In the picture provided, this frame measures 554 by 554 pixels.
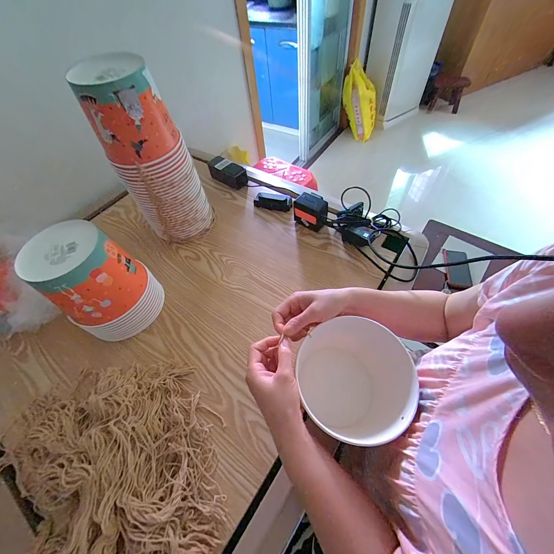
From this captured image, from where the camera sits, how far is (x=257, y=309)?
557mm

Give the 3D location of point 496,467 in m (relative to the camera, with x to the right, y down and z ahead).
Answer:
(0.176, 0.153, 0.205)

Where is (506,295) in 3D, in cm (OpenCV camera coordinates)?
(25.7, 2.0, 28.7)

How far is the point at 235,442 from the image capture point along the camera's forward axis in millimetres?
423

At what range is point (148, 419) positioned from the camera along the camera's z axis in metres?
0.416

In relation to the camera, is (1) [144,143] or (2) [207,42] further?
(2) [207,42]

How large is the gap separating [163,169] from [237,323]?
0.357 m

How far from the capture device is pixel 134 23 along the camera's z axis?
1203 millimetres

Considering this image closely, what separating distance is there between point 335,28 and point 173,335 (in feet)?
8.086

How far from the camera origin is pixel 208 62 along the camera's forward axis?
49.33 inches

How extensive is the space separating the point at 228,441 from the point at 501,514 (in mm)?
353

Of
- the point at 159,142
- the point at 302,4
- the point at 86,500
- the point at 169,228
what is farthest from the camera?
the point at 302,4

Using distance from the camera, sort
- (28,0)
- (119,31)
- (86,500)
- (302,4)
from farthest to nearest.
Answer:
(302,4) > (119,31) > (28,0) > (86,500)

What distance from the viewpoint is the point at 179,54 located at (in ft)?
4.183

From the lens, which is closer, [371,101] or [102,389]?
[102,389]

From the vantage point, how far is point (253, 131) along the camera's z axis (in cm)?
149.7

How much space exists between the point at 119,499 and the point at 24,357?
0.389 m

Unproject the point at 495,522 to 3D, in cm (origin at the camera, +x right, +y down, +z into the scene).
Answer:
(15.9, 18.0, 18.7)

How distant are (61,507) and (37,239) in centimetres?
40.9

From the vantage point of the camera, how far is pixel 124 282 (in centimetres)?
47.0

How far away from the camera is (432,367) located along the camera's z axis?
0.342 m

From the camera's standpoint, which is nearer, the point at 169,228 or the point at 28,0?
the point at 169,228

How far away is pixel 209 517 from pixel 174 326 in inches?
12.79
